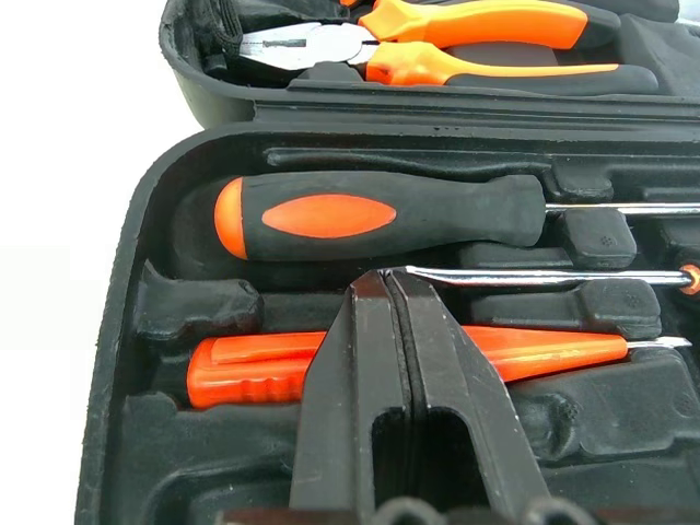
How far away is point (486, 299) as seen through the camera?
0.363 feet

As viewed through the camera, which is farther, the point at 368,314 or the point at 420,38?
the point at 420,38

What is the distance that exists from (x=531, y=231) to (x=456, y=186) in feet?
0.08

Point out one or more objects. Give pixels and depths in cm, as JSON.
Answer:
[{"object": "small orange screwdriver", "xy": [264, 366], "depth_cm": 9.3}]

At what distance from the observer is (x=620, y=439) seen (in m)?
0.09

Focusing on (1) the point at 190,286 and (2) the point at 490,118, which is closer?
(1) the point at 190,286

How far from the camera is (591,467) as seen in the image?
0.320 feet

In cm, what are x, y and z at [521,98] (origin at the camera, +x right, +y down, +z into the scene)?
(5.1, -5.0, 13.0)

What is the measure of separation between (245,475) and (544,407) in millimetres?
65

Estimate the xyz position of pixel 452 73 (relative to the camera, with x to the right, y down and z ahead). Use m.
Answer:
(0.033, -0.062, 0.139)

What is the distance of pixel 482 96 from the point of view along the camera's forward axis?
5.06 inches

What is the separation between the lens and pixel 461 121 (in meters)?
0.13

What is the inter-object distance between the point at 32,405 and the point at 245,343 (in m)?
0.06

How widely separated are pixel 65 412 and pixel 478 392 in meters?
0.10

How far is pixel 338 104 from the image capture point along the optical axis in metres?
0.12

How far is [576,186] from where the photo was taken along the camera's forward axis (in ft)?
0.41

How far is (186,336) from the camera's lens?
9.7 cm

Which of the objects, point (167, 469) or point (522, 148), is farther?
point (522, 148)
